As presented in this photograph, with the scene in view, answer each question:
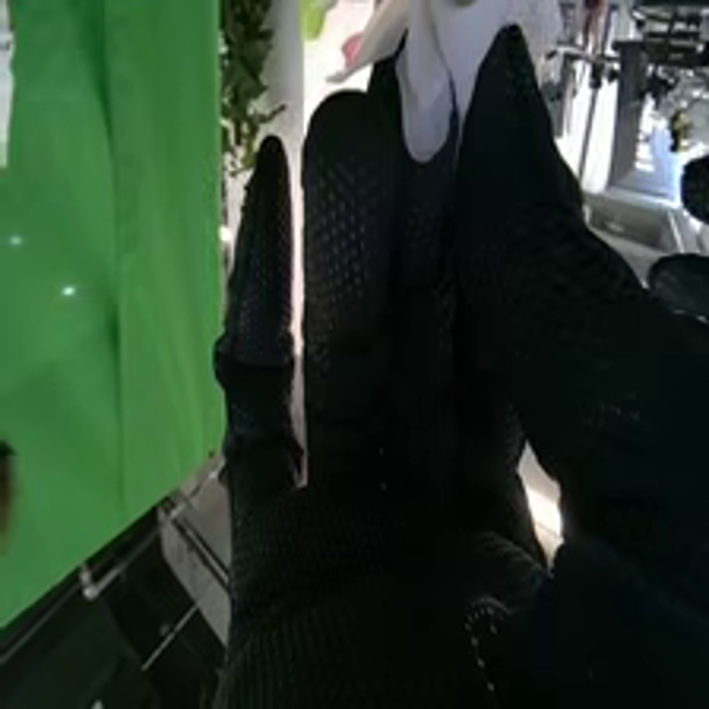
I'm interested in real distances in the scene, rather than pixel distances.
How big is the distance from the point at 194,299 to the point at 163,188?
25.7cm

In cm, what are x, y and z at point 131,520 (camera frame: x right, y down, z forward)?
(-84.0, 35.2, 131.6)

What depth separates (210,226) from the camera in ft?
4.47

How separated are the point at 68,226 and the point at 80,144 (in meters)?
0.14

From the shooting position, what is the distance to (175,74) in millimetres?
1167

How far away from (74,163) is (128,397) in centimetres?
45.1

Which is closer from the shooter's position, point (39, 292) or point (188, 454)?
point (39, 292)

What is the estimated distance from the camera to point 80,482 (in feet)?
3.90

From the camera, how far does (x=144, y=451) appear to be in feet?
4.28

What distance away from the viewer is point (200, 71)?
122.8 cm

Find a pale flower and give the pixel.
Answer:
(425, 87)

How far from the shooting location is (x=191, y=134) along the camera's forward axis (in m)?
1.25

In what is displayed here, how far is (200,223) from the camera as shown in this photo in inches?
52.45

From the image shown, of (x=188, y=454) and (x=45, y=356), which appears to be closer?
(x=45, y=356)

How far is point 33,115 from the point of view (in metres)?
0.93

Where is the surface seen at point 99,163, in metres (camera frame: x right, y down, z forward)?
(-0.769, -0.317, 1.055)

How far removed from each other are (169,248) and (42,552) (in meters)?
0.68
